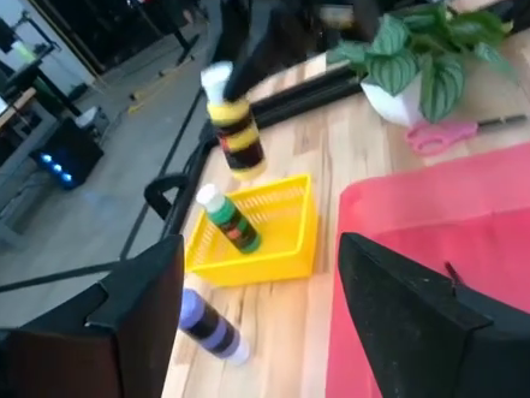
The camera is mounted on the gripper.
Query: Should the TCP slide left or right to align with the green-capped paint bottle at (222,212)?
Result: From what I can see, left.
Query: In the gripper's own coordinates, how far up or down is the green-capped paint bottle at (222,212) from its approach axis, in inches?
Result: The gripper's vertical error to the green-capped paint bottle at (222,212), expressed in its own frame, is 5 in down.
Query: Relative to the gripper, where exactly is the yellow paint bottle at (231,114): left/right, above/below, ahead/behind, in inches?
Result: Approximately 0 in to the left, 0 in up and 8 in forward.
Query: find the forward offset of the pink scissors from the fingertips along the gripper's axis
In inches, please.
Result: 14 in.
